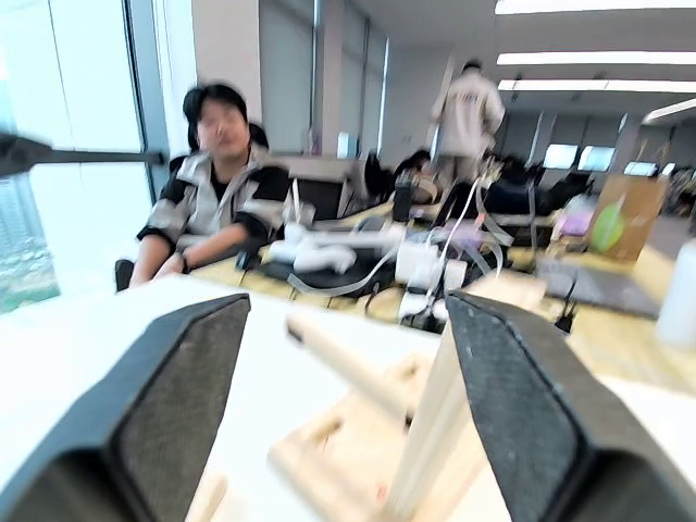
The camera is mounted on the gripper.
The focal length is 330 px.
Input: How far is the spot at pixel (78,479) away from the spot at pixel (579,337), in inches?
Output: 27.0 in
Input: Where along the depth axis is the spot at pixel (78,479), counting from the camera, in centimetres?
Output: 4.8 cm
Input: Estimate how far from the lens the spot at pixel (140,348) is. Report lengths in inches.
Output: 2.6 in
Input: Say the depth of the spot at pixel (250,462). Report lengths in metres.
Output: 0.296 m
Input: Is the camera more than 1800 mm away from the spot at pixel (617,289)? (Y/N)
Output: N
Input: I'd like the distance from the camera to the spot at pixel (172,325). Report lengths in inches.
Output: 2.8 in
